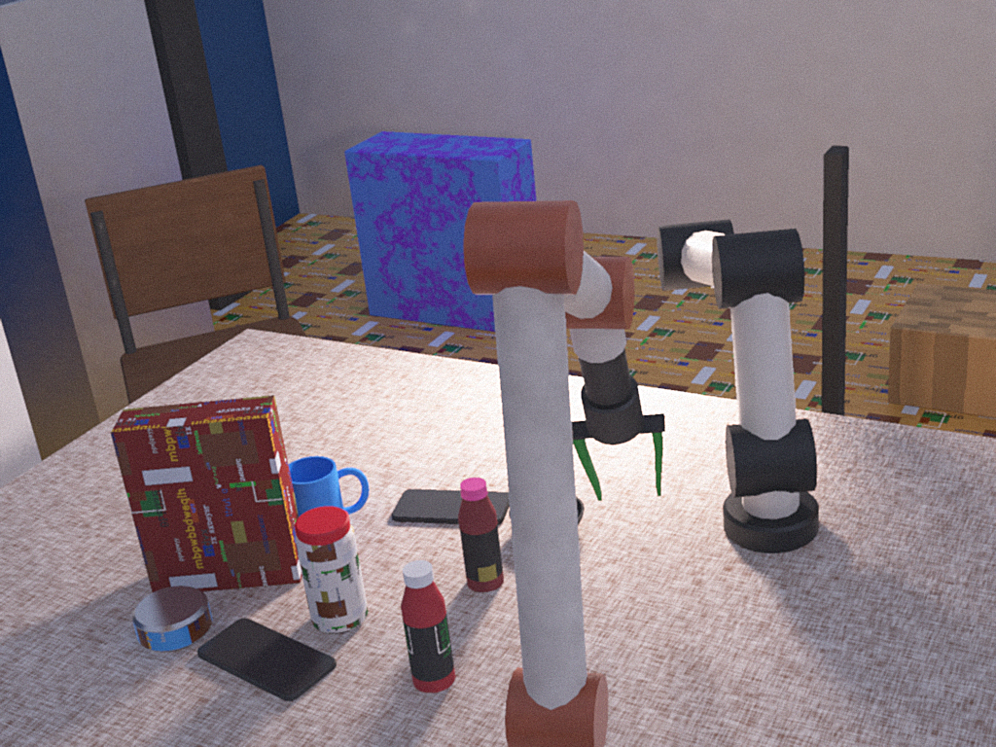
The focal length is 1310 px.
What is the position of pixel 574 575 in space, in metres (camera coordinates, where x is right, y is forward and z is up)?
(0.062, 1.066, -0.164)

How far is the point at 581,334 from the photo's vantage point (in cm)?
127.8

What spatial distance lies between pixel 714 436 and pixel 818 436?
137mm

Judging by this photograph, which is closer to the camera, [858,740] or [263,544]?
[858,740]

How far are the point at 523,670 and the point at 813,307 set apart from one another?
10.494 ft

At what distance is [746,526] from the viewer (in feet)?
4.95

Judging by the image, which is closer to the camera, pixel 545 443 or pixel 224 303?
pixel 545 443

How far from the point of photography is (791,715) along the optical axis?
1.27 m

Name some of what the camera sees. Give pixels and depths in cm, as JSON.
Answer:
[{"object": "bottle", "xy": [480, 537], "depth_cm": 146.6}, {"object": "phone", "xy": [266, 658], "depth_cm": 141.5}]

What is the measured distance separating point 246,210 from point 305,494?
1692mm

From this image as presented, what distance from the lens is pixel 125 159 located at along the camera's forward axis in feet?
11.29

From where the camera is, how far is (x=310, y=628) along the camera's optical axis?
1470 millimetres

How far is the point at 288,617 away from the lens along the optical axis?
1495 mm

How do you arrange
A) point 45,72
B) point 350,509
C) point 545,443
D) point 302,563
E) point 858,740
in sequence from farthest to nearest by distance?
1. point 45,72
2. point 350,509
3. point 302,563
4. point 858,740
5. point 545,443

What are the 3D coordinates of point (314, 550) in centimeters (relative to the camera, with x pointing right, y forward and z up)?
(-19.7, 140.4, -18.9)

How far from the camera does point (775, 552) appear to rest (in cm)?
150.7

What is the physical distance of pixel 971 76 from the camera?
4.09 meters

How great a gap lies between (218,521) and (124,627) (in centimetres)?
16.2
